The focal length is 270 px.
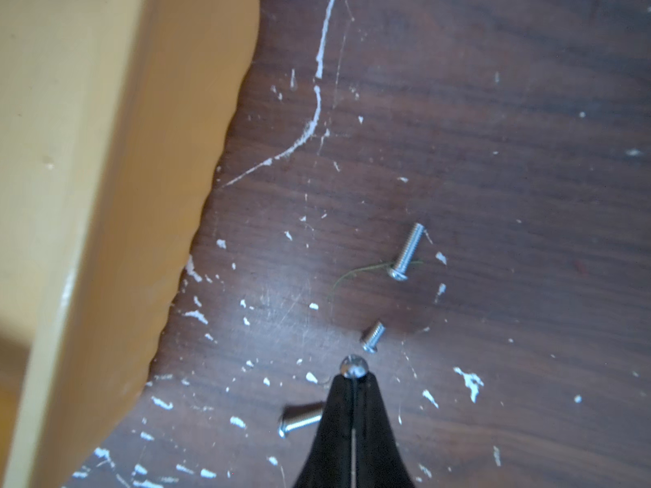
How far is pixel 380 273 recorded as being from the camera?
11.9 centimetres

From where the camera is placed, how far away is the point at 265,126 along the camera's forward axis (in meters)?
0.11

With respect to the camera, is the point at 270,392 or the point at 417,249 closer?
the point at 417,249

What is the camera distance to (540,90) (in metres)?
0.10

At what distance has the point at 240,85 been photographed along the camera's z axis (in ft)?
0.36

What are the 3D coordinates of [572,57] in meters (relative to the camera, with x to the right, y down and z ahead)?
(0.091, -0.064, 0.092)

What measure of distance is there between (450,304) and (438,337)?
1.6 cm

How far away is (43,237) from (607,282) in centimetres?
25.0

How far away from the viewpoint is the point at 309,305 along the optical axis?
0.416 ft

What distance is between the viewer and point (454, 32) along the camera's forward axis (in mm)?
96

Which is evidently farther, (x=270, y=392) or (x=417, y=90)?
(x=270, y=392)

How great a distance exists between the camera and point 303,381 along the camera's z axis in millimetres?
136

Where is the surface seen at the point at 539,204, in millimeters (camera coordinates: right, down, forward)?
(87, -15, 103)

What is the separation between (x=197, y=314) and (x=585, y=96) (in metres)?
0.18

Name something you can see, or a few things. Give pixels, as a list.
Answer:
- box wall (83, 168)

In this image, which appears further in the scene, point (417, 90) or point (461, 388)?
point (461, 388)

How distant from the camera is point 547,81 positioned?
9.5 centimetres

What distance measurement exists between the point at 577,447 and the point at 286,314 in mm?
150
